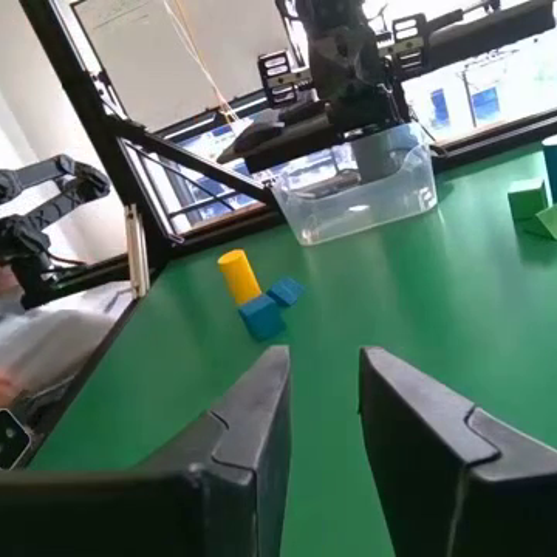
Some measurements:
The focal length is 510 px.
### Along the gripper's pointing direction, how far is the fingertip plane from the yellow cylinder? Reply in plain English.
About 0.406 m, forward only.

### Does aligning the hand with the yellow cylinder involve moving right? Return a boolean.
false

